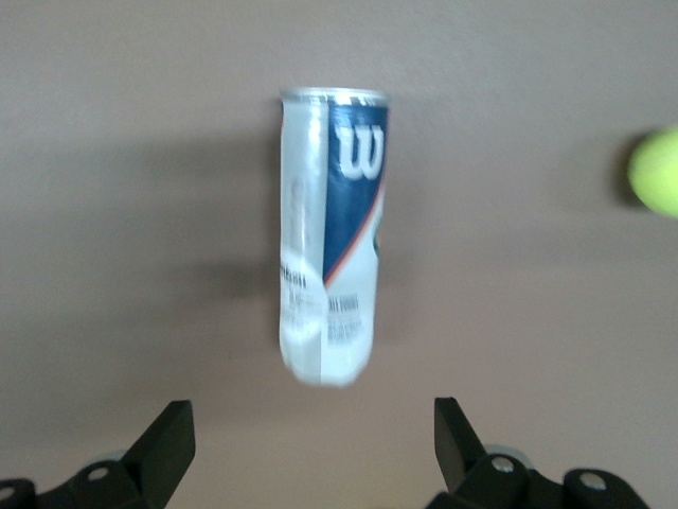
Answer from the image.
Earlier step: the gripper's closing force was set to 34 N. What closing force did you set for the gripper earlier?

34 N

how far is it the can at (331, 234) to the surface at (73, 19)
Use a full sentence.

The vector from the can at (331, 234) to the surface at (73, 19) has a length of 23.7 centimeters.

Estimate depth: the can at (331, 234). Use a full sentence.

The distance from the camera to the can at (331, 234) is 26.0 centimeters.

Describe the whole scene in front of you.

A silver, white and blue can with a white W on it lies on a plain greyish-beige surface, casting soft shadows. Part of a bright yellow-green ball is visible at the right edge. Two black gripper fingers reach in from the bottom, spread apart.

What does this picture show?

It shows a Wilson-branded can and part of a yellow-green ball on a plain surface, with two black gripper fingers at the bottom edge.

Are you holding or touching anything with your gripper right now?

No, the gripper's jaws are open and aren't holding or touching anything.

